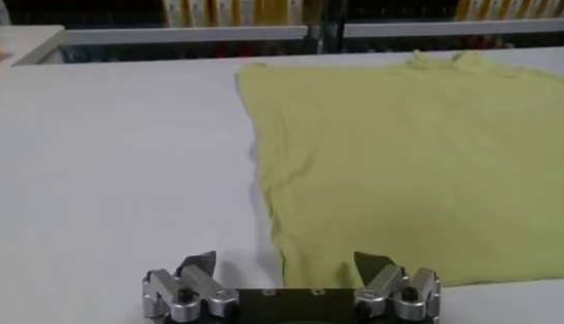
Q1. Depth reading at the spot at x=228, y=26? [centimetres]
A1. ~104.5 centimetres

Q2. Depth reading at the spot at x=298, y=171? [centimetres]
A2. ~33.4 centimetres

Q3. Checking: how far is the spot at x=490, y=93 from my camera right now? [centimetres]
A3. ~51.5 centimetres

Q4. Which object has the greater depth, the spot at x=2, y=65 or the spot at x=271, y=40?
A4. the spot at x=271, y=40

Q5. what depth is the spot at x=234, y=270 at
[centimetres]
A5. ~23.7 centimetres

